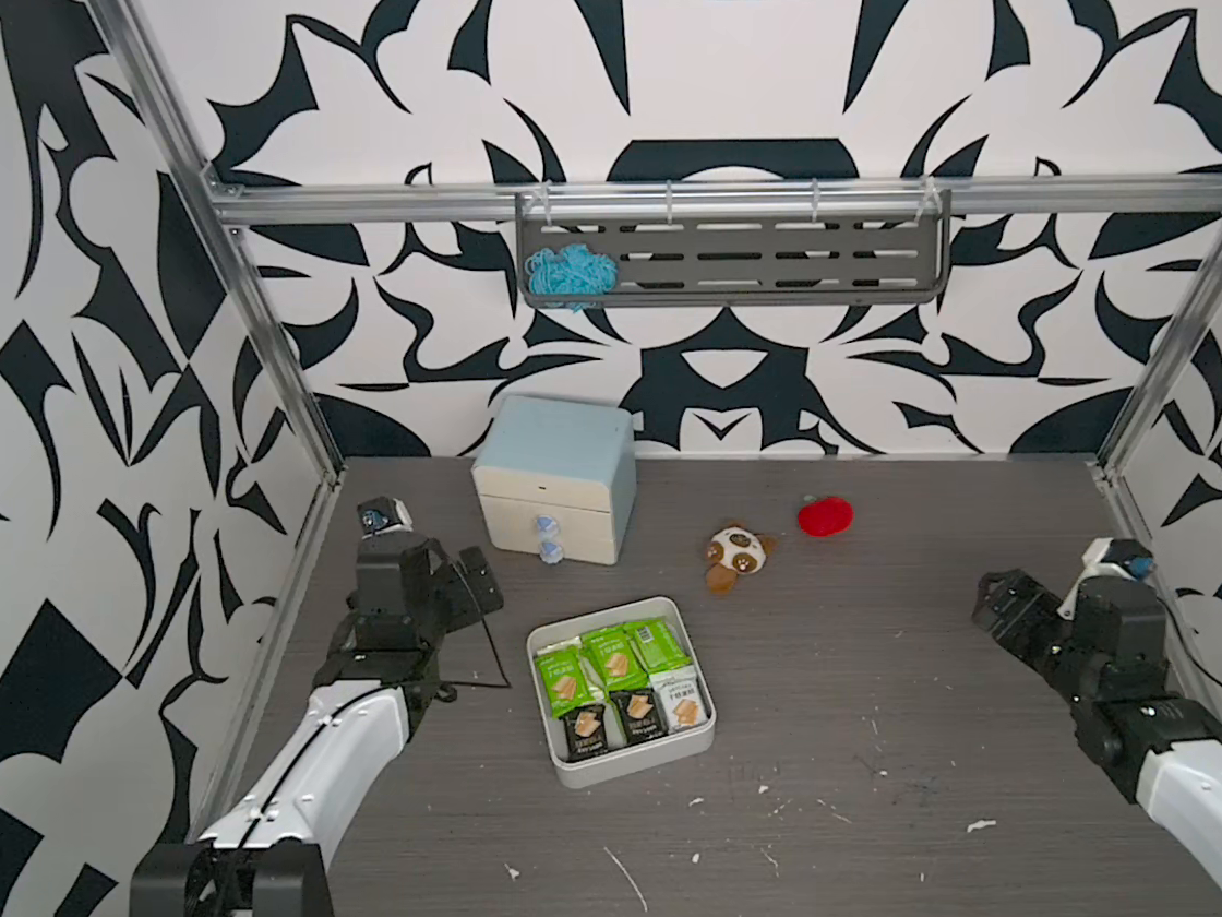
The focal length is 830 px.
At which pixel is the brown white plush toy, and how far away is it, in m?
(735, 549), 1.080 m
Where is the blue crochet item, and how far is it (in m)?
(579, 276), 0.920 m
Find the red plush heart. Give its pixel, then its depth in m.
(823, 517), 1.141 m
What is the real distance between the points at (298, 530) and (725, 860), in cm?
77.0
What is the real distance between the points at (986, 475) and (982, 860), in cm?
59.6
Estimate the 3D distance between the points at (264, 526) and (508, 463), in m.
0.377
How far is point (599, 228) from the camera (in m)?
0.986
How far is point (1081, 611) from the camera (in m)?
0.663
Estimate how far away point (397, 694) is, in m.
0.606
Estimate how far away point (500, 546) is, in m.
1.114
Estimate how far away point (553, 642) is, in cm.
99.2
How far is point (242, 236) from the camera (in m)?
0.982
